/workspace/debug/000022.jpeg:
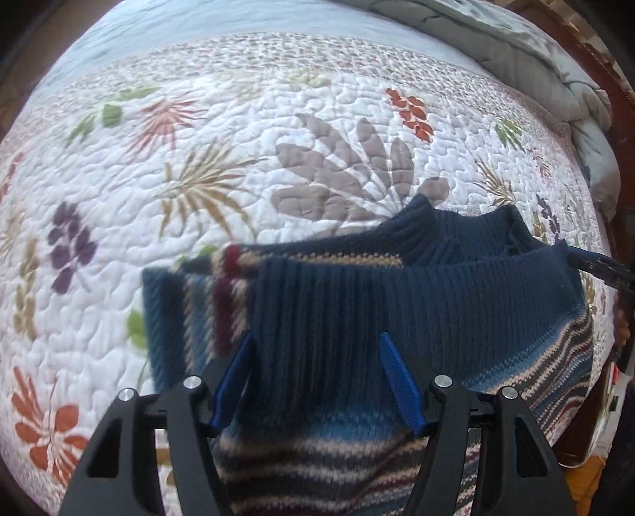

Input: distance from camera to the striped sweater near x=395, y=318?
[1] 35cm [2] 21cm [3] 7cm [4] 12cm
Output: [4]
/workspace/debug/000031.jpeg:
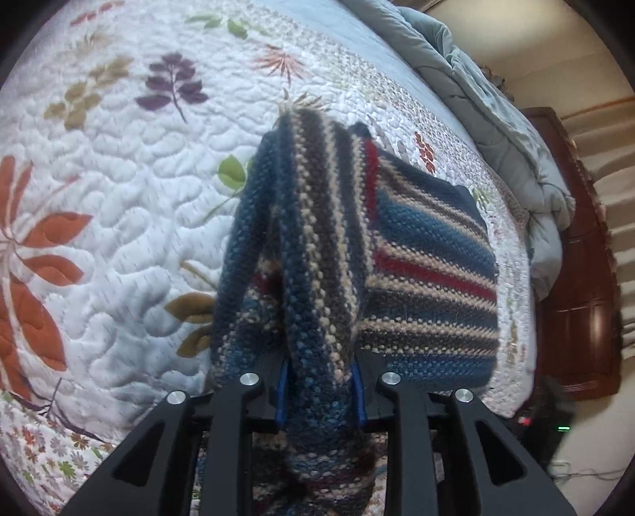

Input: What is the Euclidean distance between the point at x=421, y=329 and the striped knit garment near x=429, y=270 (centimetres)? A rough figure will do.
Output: 4cm
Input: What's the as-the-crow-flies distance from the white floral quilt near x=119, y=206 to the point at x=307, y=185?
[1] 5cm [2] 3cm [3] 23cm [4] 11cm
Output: [4]
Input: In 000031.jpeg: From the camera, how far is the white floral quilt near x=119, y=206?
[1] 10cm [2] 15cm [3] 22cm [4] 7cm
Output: [1]
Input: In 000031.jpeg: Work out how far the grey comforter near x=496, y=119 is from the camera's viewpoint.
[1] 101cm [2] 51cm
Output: [2]
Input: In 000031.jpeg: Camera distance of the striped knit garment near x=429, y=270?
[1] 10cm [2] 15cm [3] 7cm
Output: [2]
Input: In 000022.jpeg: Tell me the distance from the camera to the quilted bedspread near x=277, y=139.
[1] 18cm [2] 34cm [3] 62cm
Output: [1]
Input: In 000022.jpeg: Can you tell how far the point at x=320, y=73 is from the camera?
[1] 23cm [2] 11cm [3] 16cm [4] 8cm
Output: [1]
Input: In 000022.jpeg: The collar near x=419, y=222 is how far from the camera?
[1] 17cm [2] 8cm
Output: [1]
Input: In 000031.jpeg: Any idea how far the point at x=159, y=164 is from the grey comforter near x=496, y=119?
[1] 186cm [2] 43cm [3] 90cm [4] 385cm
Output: [3]
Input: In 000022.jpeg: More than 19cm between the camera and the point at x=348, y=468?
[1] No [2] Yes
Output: [1]
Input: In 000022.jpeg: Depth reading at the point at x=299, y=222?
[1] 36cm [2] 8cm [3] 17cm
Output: [3]
